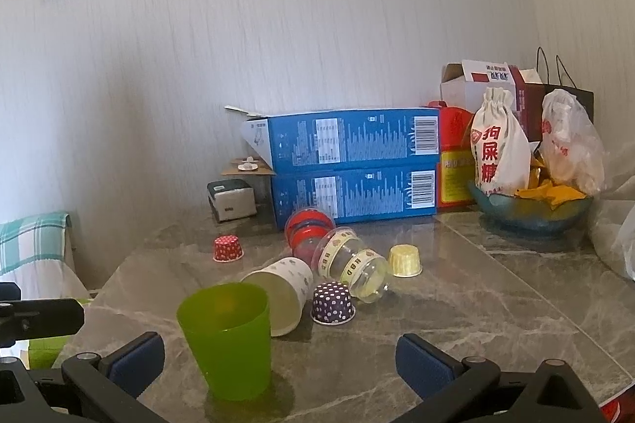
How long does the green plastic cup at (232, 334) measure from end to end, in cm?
9.8
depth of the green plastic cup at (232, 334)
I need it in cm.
25.2
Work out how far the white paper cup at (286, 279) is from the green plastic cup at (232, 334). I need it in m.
0.112
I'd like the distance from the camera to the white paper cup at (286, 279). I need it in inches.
13.8
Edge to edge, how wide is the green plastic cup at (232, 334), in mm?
63
